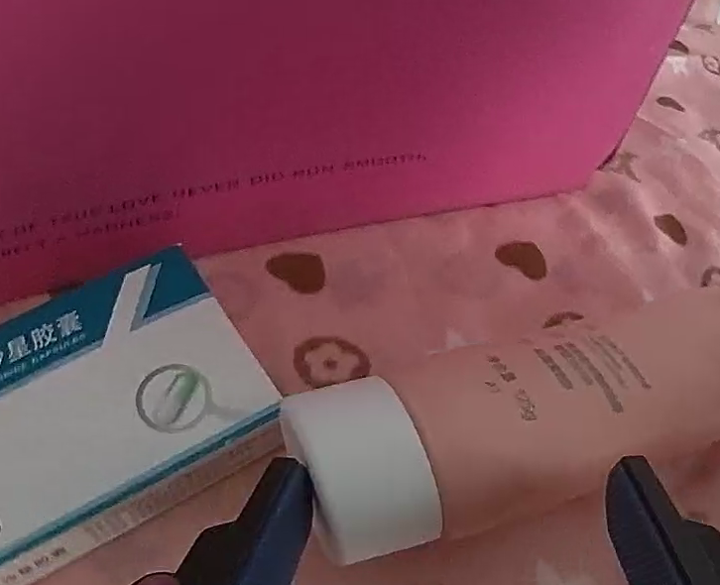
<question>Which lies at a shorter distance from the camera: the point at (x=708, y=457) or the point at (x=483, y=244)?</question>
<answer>The point at (x=708, y=457)</answer>
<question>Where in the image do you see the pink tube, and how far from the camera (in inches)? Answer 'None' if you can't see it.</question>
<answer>(x=535, y=407), 5 in</answer>
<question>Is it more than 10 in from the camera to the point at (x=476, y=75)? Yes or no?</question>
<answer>No</answer>
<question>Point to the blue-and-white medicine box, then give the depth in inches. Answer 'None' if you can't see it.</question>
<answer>(x=42, y=407), 5 in</answer>
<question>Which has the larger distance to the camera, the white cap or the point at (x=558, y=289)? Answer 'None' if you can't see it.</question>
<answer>The point at (x=558, y=289)</answer>
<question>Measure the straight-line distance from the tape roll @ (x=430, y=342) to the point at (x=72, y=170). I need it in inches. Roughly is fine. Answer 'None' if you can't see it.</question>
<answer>None</answer>
